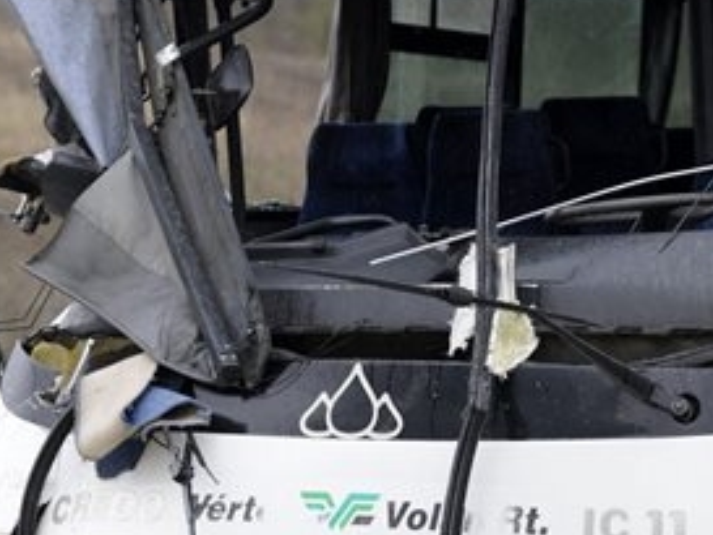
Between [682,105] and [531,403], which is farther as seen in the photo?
[682,105]

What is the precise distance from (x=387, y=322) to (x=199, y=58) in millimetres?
1260

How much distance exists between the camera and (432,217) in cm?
943

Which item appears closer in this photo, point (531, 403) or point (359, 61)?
point (531, 403)

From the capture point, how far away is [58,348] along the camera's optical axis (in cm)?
881

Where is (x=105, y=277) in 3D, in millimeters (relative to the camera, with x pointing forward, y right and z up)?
(8539, -683, -28)

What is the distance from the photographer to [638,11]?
10.7m

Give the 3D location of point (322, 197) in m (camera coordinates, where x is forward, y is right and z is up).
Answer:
(9.65, -0.10, 0.22)

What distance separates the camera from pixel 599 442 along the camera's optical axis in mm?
7769

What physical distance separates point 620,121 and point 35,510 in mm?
2675

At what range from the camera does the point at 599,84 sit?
10731 mm

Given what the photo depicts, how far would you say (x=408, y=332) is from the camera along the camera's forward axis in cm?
819

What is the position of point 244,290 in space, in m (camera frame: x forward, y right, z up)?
(8.40, -0.30, -0.06)

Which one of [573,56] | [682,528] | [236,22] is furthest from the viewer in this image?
[573,56]

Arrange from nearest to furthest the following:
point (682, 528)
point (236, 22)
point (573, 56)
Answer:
1. point (682, 528)
2. point (236, 22)
3. point (573, 56)

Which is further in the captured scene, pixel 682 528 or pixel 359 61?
pixel 359 61

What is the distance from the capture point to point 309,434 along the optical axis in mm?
8034

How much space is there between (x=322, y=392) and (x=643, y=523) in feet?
3.07

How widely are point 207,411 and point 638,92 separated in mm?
2974

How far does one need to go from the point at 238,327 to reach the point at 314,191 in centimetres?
144

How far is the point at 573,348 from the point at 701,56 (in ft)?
7.02

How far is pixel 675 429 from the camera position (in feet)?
25.3

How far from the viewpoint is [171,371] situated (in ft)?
27.2
